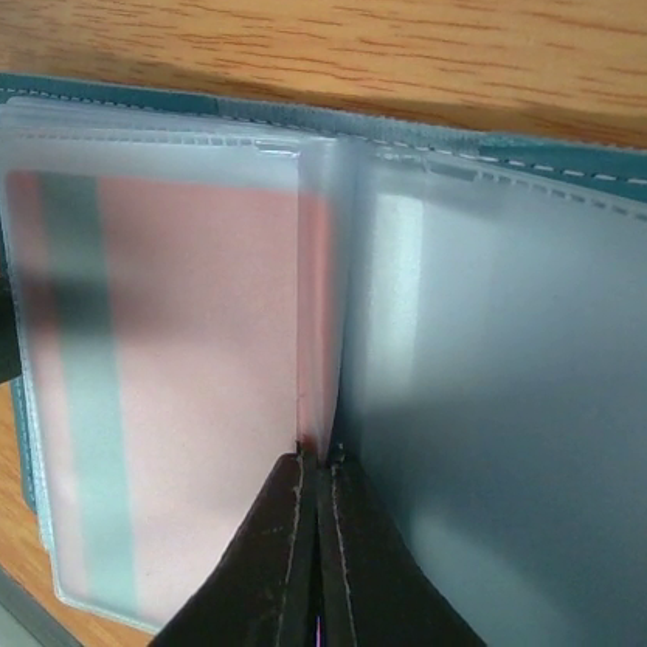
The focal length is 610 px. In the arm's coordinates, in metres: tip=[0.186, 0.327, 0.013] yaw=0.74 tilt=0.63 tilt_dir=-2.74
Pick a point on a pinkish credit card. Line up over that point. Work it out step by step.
Pinkish credit card: pixel (315, 323)
Where the gripper would land: (322, 482)
Gap right in the image ≈ 0.003 m
Gap up in the image ≈ 0.028 m
Image right, in the arm's axes = (cos(yaw), sin(yaw)) = (cos(0.74), sin(0.74)) = (0.738, 0.674)
Image up, in the arm's axes = (-sin(yaw), cos(yaw)) = (-0.674, 0.738)
Move = gap right · image right + gap up · image up = 0.003 · (0.738, 0.674) + 0.028 · (-0.674, 0.738) = (-0.017, 0.023) m
Goal = tip + move = (0.186, 0.327) + (-0.017, 0.023) = (0.169, 0.350) m
Distance to move = √((-0.017)² + 0.023²) = 0.029 m
Lined up before moving (within 0.02 m)? 0.029 ≥ 0.02, so no
